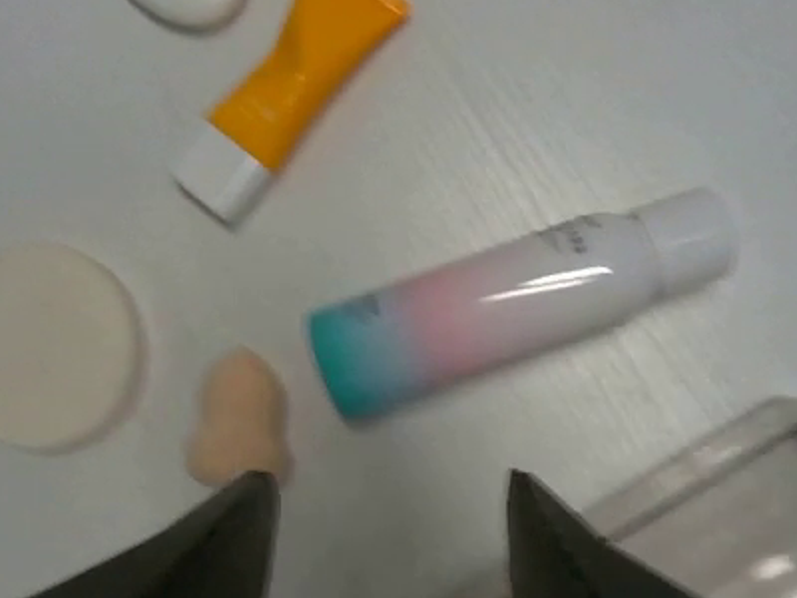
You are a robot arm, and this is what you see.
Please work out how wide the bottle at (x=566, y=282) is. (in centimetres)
The bottle at (x=566, y=282): about 4.1 centimetres.
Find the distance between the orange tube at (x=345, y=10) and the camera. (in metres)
0.307 metres from the camera.
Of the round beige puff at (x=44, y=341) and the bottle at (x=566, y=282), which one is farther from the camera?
Probably the round beige puff.
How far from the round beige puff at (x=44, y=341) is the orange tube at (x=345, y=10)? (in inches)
Looks like 7.3 inches.
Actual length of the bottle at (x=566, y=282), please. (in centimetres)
I'd put the bottle at (x=566, y=282) at 16.1 centimetres.
